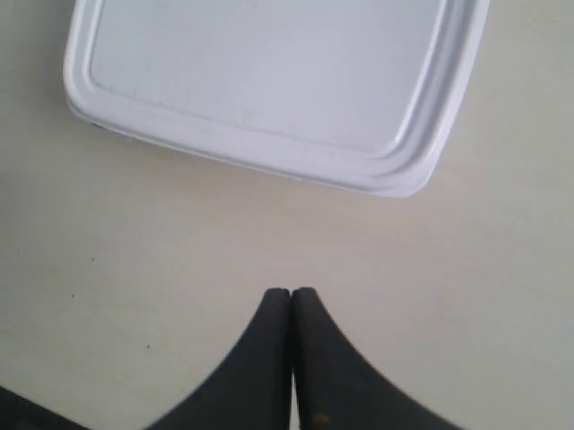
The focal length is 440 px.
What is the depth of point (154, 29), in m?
0.223
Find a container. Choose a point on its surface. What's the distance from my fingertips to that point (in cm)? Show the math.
Where the fingertips would meet: at (291, 322), depth: about 12.0 cm
Container: at (270, 81), depth: about 20.7 cm
Ahead = object depth - fingertip depth = 20.7 - 12.0 = 8.7 cm
Right of the fingertips: about -0.9 cm
Down from the fingertips: about -8.8 cm
Straight-line distance = sqrt(ahead^2 + right^2 + down^2) = sqrt(8.7^2 + (-0.9)^2 + (-8.8)^2) = 12.4 cm
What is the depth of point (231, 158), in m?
0.207
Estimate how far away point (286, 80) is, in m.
0.205
